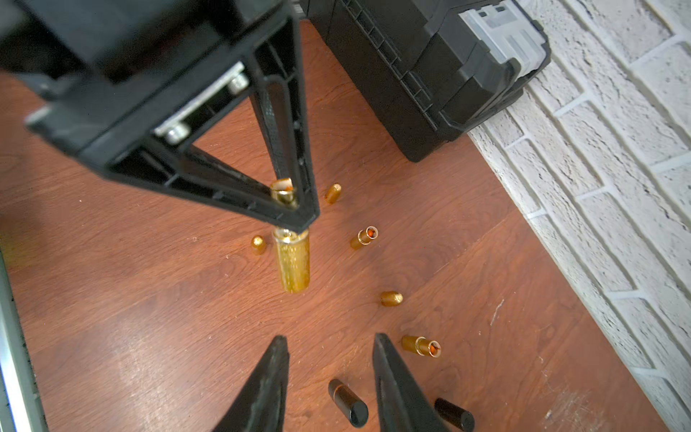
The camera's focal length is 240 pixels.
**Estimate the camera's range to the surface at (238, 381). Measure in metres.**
Maybe 0.273 m.

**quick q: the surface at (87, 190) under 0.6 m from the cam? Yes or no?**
yes

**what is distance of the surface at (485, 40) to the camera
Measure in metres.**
It's about 0.298 m away.

